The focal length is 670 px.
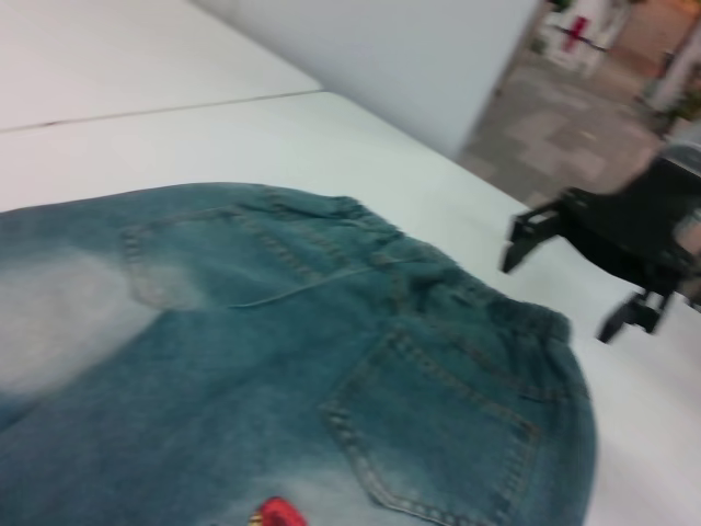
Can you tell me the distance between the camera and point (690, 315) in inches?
29.84

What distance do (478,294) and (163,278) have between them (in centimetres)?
26.5

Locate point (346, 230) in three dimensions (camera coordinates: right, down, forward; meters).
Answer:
(0.003, -0.030, 0.569)

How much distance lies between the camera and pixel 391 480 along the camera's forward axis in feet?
1.16

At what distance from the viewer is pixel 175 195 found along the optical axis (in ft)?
1.66

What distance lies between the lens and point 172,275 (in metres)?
0.42

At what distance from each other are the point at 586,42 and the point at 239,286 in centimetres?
563.1

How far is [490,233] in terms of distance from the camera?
0.73 m

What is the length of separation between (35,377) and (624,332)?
52.8 centimetres

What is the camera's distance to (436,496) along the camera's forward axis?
356 millimetres

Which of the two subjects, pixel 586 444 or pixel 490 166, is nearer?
pixel 586 444

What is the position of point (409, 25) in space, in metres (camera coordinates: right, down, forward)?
(0.087, -0.318, 0.887)

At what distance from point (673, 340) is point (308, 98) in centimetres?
51.0

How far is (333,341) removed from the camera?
43.1 centimetres

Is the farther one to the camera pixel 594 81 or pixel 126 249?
pixel 594 81

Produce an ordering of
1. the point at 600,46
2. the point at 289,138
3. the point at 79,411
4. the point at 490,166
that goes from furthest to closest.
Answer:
the point at 600,46, the point at 490,166, the point at 289,138, the point at 79,411

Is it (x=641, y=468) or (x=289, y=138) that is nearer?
(x=641, y=468)

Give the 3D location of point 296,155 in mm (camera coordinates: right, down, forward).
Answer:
(-48, -115, 689)

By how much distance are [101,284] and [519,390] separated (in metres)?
0.28

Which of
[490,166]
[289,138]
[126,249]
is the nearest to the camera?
[126,249]

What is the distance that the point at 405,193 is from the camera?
72.4 centimetres

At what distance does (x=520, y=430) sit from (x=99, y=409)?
0.26 meters

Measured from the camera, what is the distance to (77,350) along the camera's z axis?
13.38 inches
